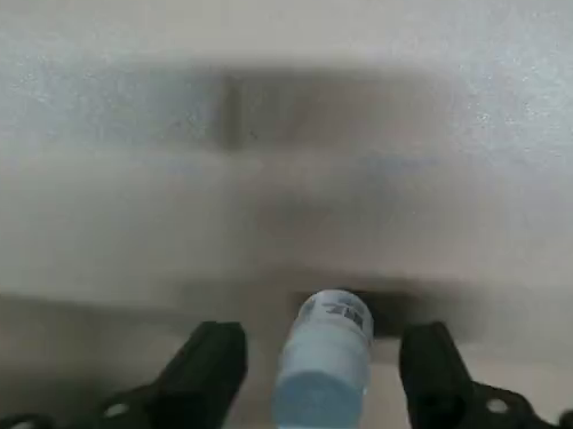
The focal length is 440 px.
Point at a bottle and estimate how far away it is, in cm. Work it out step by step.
Location: (321, 382)
Edges: (280, 360), (367, 378)
Span in the image = √((367 - 280)² + (378 - 360)²) = 89 px
Actual span ≈ 2.9 cm
Depth = focal length · actual span / span in the image = 440 · 2.9 / 89 = 14.3 cm
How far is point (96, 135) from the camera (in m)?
0.182
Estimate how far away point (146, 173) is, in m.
0.184
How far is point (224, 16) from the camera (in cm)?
16.9
